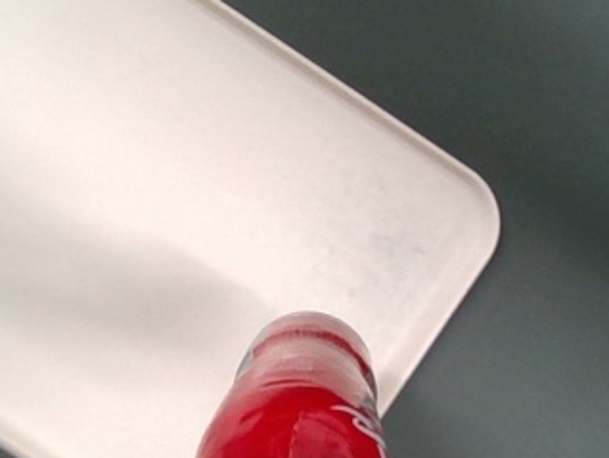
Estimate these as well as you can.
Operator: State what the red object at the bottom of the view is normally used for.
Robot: It is normally used for holding a drink.
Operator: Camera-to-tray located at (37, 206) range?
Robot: 40.9 cm.
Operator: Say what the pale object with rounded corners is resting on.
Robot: A dark grey surface
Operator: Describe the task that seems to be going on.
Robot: A red bottle seems to be being moved onto or off a white tray.
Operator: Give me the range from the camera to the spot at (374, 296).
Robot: 41.0 cm.
